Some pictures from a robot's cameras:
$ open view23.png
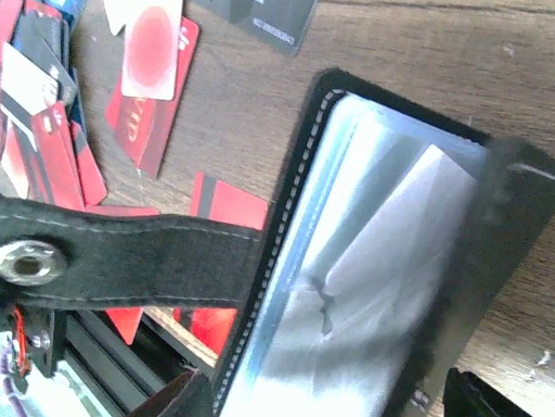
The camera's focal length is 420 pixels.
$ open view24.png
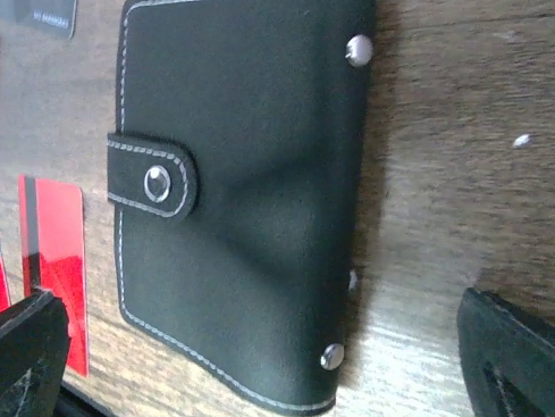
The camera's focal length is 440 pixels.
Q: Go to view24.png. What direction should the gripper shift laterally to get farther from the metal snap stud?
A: Right
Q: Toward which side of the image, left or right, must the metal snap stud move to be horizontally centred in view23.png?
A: Right
